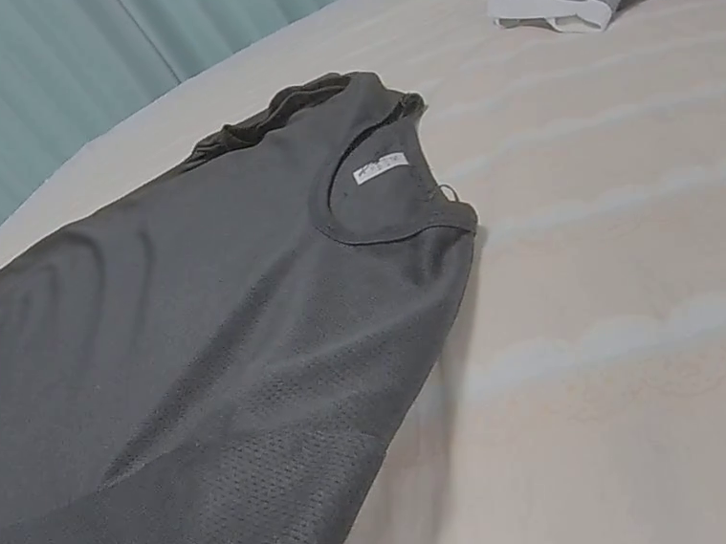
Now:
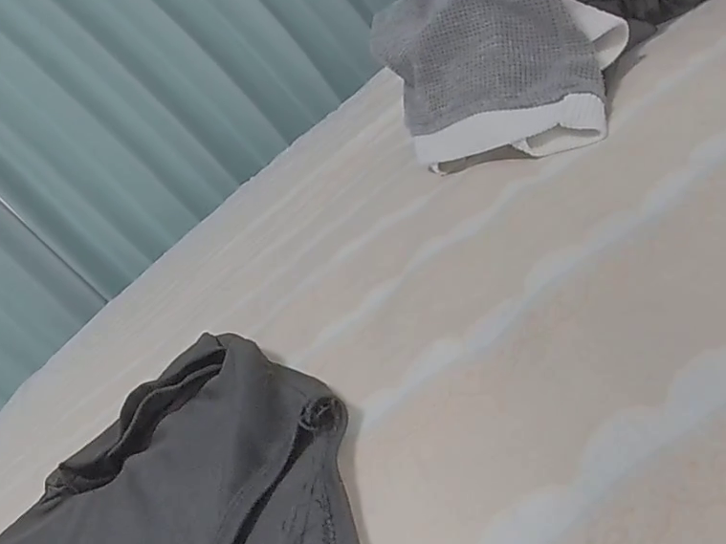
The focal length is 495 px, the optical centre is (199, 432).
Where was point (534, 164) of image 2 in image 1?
[553, 35]
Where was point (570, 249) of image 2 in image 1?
[542, 76]
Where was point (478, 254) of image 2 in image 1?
[496, 71]
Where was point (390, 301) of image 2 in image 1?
[437, 87]
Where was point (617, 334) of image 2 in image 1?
[540, 109]
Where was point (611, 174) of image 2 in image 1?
[589, 48]
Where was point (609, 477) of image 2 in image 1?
[509, 150]
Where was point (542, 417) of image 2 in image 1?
[491, 133]
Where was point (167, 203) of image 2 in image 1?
out of view
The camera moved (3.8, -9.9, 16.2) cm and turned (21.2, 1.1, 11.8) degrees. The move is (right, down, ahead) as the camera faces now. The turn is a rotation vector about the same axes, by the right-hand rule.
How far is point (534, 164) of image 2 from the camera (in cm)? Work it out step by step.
Same point in image 1: (553, 35)
Lens distortion: too large to triangulate
Depth ≈ 20.3 cm
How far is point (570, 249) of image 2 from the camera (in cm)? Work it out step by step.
Same point in image 1: (542, 76)
Lens distortion: too large to triangulate
Depth ≈ 14.8 cm
